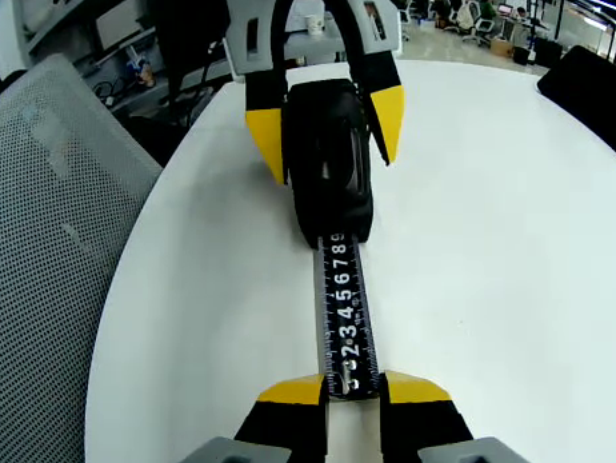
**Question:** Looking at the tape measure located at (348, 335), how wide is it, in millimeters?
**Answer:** 23

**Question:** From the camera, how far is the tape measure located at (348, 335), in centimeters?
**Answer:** 13.1

